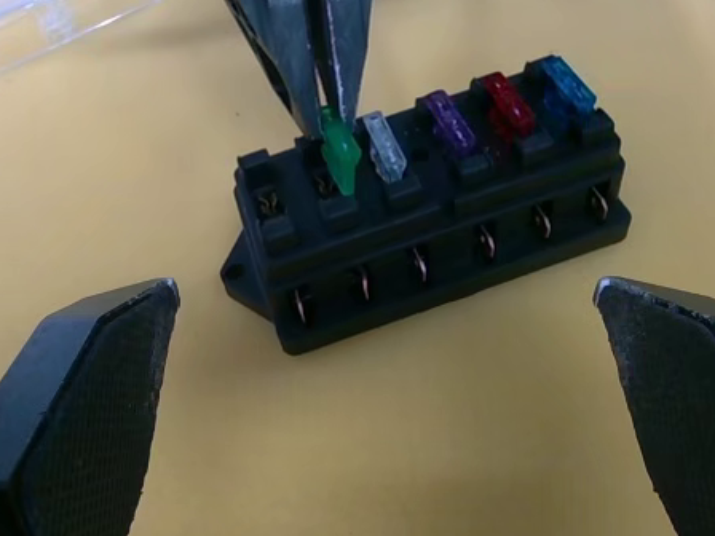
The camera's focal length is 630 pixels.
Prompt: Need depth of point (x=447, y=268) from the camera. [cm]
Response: I'd say 15.9 centimeters.

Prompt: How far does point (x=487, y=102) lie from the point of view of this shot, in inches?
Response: I'd estimate 6.3 inches.

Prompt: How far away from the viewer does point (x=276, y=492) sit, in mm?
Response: 137 millimeters or so.

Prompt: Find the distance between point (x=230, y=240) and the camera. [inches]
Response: About 7.2 inches from the camera.

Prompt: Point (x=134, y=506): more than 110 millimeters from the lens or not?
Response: no

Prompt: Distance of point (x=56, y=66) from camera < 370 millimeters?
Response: yes

